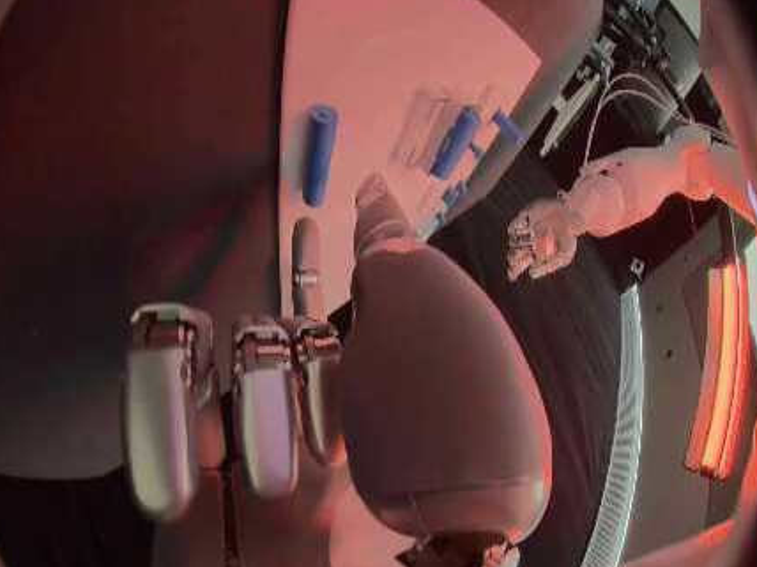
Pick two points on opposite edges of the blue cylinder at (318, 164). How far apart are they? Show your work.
Actual size: about 4.9 cm
Edge pixels: (315, 206), (323, 107)
Size in the image = sqrt((323 - 315)^2 + (206 - 107)^2) = 99 px
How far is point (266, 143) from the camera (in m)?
0.11
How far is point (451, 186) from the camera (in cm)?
32.9
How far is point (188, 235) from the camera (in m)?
0.11
